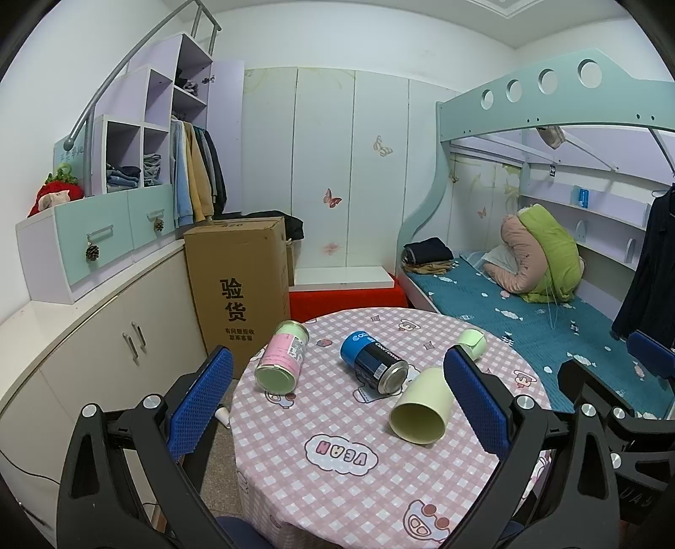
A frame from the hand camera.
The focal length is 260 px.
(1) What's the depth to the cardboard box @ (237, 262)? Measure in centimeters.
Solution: 109.0 centimeters
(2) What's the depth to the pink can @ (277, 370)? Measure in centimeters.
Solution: 36.9 centimeters
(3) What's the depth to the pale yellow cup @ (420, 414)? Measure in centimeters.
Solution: 32.7 centimeters
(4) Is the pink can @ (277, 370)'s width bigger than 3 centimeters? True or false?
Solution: True
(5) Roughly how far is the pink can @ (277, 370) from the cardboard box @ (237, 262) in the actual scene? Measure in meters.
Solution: 0.826 meters
